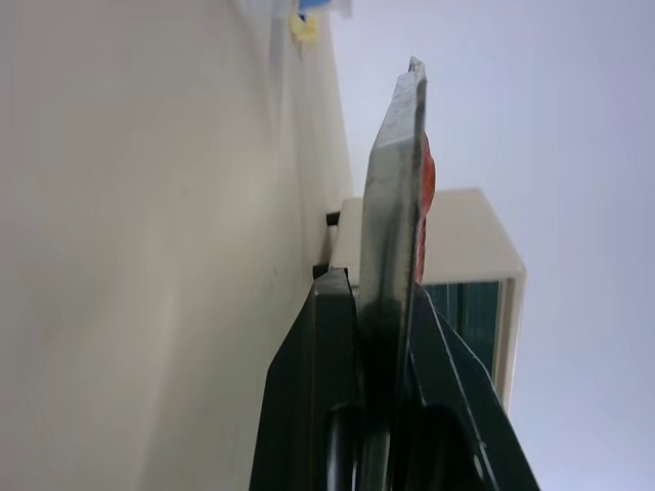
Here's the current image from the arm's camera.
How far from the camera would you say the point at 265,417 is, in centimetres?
Somewhere near 6.0 centimetres.

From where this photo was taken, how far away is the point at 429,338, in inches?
Close to 2.6 inches.

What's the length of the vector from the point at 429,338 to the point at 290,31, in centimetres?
I'd say 27.6 centimetres.

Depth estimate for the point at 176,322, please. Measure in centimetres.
12.5 centimetres from the camera.

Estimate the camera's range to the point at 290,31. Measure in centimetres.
28.2 centimetres or so.

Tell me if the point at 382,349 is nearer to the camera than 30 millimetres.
no

